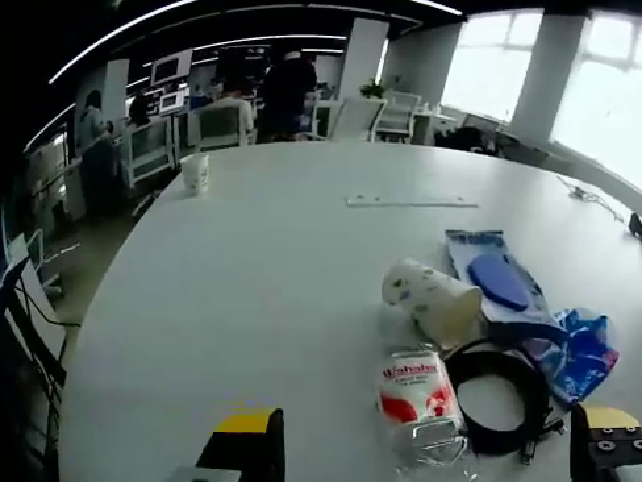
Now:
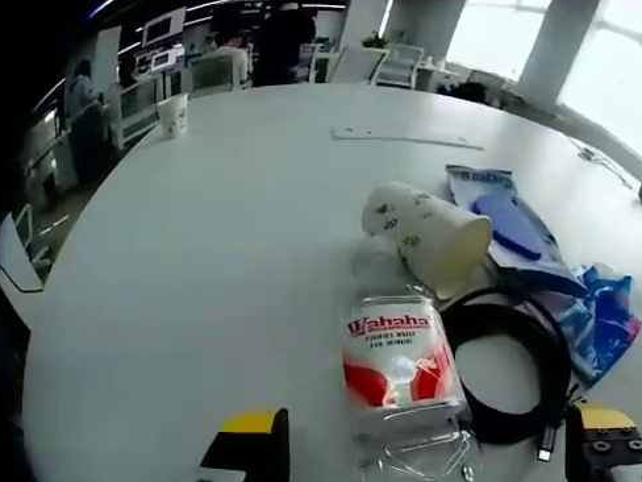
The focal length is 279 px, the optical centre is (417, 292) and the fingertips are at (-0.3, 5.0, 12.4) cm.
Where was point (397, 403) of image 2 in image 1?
[418, 419]
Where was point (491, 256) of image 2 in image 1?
[483, 312]
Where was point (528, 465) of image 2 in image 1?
[515, 467]
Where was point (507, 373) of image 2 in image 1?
[496, 402]
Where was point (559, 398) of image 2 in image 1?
[539, 419]
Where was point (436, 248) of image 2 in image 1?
[439, 313]
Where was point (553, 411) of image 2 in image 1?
[534, 429]
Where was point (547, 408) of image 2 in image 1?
[529, 427]
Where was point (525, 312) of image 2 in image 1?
[512, 355]
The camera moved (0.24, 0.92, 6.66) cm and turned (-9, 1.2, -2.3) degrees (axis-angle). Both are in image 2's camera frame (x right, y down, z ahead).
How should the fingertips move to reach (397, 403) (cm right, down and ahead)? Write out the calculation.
In image 1: (418, 419)
Lens distortion: too large to triangulate
Depth ≈ 10.0 cm
Right of the camera ≈ -0.8 cm
Down from the camera ≈ 4.2 cm
From the fingertips = (right, down, depth) − fingertips = (-0.8, 4.2, 10.0) − (-0.3, 5.0, 12.4) = (-0.5, -0.8, -2.4) cm
Would the fingertips close on that exact spot? yes
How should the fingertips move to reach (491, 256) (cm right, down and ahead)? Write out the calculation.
In image 1: (483, 312)
Lens distortion: too large to triangulate
Depth ≈ 23.2 cm
Right of the camera ≈ 6.4 cm
Down from the camera ≈ -3.1 cm
From the fingertips = (right, down, depth) − fingertips = (6.4, -3.1, 23.2) − (-0.3, 5.0, 12.4) = (6.7, -8.1, 10.8) cm
Would the fingertips close on that exact spot? no
